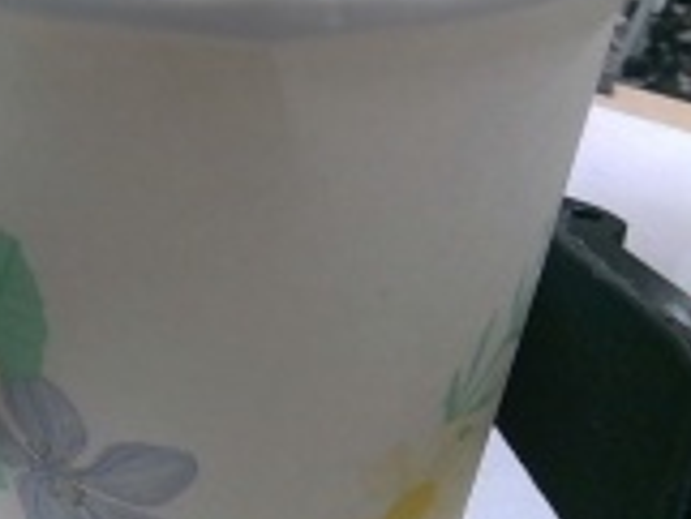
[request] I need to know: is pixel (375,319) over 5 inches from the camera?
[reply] no
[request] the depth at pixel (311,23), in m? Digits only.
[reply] 0.053
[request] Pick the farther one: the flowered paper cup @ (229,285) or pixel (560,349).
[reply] pixel (560,349)
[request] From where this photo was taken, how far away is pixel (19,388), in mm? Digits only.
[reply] 72
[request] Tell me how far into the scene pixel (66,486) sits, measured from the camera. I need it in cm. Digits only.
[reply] 7.6
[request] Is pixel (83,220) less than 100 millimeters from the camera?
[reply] yes
